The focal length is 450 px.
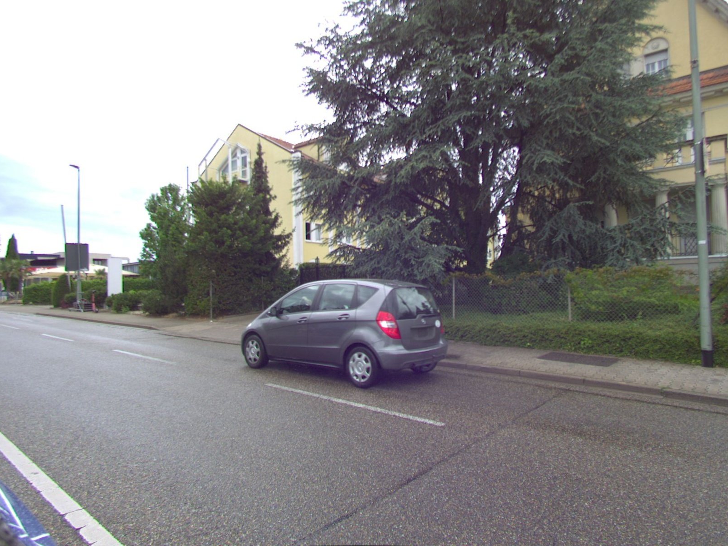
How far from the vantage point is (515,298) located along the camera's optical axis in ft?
41.9

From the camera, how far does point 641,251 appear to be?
36.9 feet

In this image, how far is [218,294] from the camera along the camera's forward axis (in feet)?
60.8

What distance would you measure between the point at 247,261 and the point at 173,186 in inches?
1253

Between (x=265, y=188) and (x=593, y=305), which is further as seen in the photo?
(x=265, y=188)

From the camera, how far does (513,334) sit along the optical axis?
32.5 ft

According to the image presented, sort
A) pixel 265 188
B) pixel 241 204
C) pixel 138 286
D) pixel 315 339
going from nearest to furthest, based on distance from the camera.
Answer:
pixel 315 339 < pixel 241 204 < pixel 265 188 < pixel 138 286

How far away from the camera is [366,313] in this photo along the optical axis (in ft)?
21.6

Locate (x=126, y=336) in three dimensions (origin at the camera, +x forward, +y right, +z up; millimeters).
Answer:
(14474, -7576, -1963)

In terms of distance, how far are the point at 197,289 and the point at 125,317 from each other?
245 inches

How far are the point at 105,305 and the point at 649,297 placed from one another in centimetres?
2698

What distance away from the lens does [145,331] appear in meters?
16.3

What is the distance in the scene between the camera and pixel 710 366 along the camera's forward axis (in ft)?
24.4

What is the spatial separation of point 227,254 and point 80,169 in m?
16.7

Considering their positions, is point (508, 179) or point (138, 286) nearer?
point (508, 179)

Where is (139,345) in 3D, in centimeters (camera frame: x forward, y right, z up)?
(1200, -593, -185)

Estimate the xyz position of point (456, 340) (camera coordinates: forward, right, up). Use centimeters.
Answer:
(604, 123, -87)

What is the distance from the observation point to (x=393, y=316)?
6.27 meters

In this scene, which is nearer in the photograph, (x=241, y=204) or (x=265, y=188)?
(x=241, y=204)

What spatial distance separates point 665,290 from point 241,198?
1575 cm

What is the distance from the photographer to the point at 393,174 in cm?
1184

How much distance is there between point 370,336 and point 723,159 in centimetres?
1708

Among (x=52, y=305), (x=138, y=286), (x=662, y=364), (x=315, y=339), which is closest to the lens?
(x=315, y=339)
